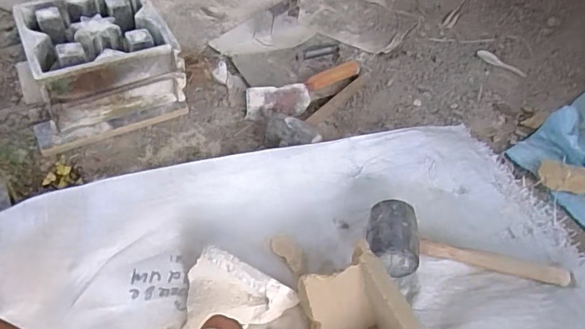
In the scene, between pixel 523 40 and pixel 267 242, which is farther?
pixel 523 40

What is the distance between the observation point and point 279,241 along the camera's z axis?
0.710m

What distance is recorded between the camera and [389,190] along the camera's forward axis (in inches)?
30.66

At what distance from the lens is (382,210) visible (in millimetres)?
687

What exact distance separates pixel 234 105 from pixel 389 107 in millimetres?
300

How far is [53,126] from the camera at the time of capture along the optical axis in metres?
0.771

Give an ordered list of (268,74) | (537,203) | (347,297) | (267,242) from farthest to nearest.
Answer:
(268,74) > (537,203) > (267,242) > (347,297)

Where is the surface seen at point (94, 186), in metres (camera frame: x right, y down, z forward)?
(-0.283, 0.032, 0.670)

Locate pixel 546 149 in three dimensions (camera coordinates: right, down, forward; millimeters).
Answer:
(459, -29, 882)

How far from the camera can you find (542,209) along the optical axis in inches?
31.05

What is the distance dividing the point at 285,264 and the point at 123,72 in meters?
0.404

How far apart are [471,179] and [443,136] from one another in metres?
0.088

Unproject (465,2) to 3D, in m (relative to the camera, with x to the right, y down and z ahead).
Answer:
(0.461, -0.434, 1.270)

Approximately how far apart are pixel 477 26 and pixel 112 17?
863 mm

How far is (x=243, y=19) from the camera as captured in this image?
1.092 m

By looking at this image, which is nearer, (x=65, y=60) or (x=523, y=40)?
(x=65, y=60)

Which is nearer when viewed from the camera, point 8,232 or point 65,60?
point 8,232

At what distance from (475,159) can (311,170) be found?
28.7cm

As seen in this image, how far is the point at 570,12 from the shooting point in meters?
1.269

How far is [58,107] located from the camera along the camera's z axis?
0.734m

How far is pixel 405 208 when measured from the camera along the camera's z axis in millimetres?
680

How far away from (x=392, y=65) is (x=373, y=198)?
1.268 feet

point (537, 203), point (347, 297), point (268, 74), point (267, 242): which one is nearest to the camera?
point (347, 297)
